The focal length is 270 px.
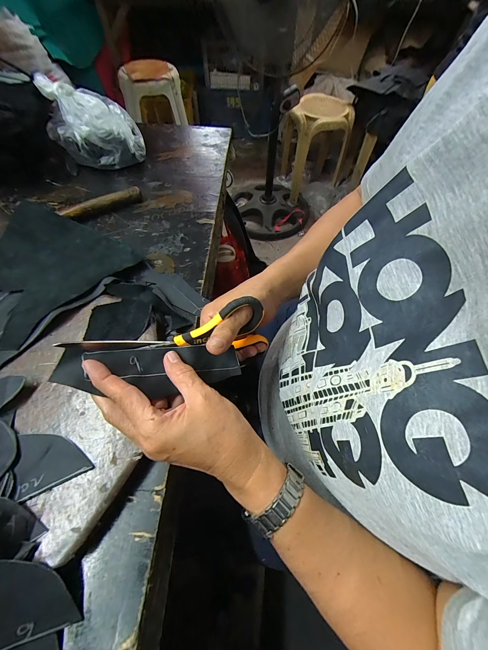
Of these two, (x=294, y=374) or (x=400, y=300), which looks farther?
(x=294, y=374)

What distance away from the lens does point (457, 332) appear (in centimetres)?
14.1

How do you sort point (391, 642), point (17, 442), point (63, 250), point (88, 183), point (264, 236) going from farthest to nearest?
point (264, 236) > point (88, 183) > point (63, 250) > point (17, 442) > point (391, 642)

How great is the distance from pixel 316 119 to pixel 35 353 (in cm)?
149.1

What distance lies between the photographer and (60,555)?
21.4cm

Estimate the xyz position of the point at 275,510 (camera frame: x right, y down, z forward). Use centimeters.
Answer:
(2.4, 14.0, 20.3)

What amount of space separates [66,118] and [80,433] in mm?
556

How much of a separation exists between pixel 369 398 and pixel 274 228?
1466mm

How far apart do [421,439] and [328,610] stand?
0.507ft

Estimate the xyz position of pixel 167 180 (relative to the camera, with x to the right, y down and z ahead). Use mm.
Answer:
(-147, -279, 521)

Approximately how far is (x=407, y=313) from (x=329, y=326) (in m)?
0.068

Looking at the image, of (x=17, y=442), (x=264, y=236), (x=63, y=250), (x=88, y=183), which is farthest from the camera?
(x=264, y=236)

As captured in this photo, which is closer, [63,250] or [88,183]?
[63,250]

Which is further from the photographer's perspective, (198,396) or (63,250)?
(63,250)

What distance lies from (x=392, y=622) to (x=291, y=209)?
1609 millimetres

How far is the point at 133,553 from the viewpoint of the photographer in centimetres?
22.9

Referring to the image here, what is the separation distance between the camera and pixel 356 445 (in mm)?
178

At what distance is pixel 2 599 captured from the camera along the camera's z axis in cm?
19.4

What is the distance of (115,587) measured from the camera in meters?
0.218

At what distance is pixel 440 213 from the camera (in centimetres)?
16.5

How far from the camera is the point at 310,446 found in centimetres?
23.7

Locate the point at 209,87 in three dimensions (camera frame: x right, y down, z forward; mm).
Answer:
(-214, -1498, 1702)

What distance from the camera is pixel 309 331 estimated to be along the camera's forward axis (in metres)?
0.269
